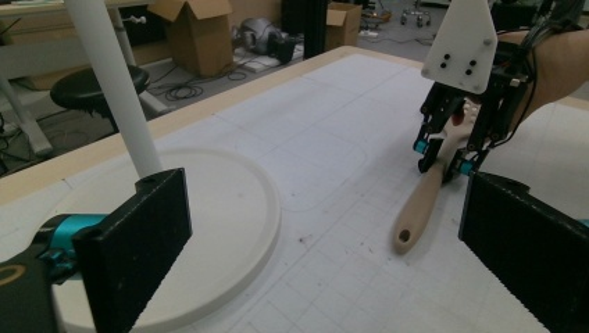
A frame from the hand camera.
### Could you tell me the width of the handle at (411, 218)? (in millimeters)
21

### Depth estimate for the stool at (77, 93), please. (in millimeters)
971

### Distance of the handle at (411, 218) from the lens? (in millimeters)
264

